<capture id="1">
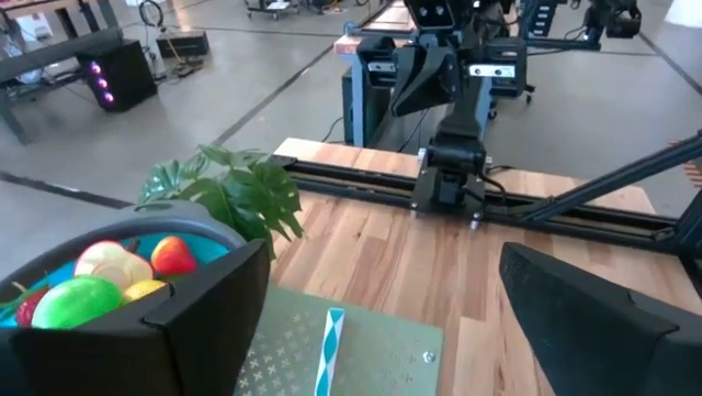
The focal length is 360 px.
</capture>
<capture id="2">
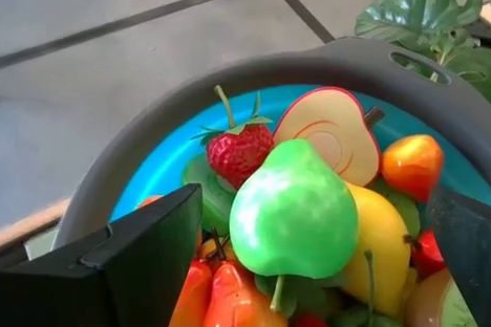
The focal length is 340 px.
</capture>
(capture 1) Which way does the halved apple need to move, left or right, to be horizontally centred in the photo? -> right
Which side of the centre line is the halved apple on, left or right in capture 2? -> right
